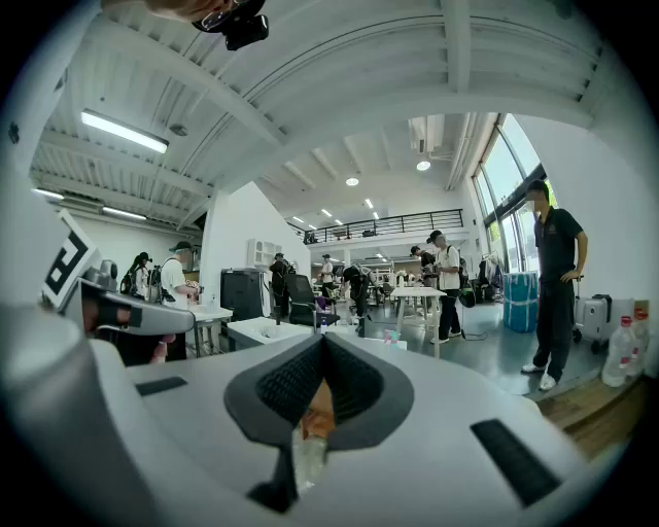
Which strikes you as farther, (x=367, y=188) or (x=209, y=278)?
(x=367, y=188)

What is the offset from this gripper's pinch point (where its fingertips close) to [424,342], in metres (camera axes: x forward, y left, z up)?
(1.660, -1.313, -1.079)

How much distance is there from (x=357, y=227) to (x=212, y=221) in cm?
611.0

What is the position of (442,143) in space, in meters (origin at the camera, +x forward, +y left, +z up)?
(3.680, -3.709, 3.783)

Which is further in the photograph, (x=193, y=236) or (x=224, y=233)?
(x=193, y=236)

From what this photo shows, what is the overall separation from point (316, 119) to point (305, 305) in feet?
6.482

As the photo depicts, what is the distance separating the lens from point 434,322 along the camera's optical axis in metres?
1.378

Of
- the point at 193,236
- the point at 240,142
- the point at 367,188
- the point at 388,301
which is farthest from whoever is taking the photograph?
the point at 367,188

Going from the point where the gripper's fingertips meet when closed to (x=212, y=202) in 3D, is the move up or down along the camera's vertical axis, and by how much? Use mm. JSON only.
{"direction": "up", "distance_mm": 1017}

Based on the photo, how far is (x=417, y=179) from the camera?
5.612m

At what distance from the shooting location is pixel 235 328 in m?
1.149

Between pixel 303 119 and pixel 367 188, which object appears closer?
pixel 303 119

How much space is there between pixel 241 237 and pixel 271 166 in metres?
2.098

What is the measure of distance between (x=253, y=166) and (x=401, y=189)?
6.145 m

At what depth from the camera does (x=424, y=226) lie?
218.00 inches

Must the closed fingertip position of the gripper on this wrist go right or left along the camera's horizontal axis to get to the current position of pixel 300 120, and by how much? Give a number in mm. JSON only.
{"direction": "left", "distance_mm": 300}

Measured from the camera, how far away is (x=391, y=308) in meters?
4.027

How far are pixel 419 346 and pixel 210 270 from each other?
10.354 feet

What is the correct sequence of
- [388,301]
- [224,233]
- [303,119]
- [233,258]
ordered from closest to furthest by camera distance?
[303,119] → [224,233] → [233,258] → [388,301]

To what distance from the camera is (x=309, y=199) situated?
774.2cm

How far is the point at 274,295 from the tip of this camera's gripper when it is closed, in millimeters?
3622

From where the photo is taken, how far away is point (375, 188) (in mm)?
6478

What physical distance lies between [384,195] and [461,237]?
3578 mm

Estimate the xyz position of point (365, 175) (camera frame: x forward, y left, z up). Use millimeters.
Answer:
(6589, -1684, 3887)

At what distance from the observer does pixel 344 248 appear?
22.482 feet

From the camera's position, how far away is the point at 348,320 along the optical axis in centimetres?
309.7

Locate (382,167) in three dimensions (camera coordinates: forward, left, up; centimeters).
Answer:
(587.1, -229.9, 393.4)
